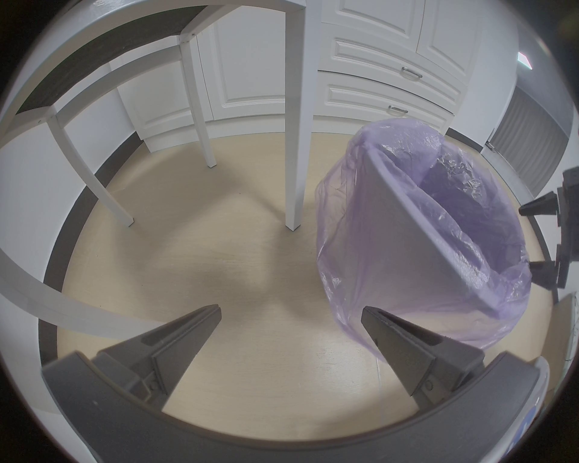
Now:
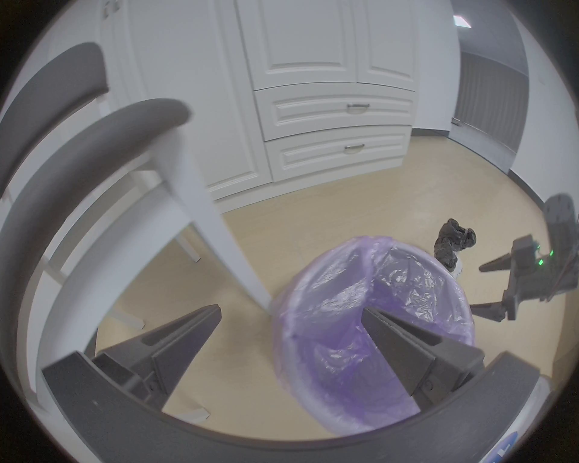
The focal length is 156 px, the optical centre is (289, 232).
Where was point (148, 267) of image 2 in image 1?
[155, 170]
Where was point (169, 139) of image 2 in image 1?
moved
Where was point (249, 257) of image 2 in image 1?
[271, 171]
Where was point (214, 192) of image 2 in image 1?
[248, 107]
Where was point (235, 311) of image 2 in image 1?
[245, 215]
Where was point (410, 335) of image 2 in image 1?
on the gripper
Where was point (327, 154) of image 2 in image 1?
[371, 106]
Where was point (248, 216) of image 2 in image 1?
[276, 140]
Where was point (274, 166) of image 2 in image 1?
[317, 98]
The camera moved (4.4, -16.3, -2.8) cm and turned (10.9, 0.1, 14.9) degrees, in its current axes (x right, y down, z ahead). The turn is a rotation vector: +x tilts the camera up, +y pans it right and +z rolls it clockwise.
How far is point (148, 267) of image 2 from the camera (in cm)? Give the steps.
In image 1: (155, 170)
Lens distortion: too large to triangulate
Estimated depth ≈ 54.1 cm
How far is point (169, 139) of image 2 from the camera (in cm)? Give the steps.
In image 1: it moved, so can't triangulate
Estimated depth ≈ 7.7 cm
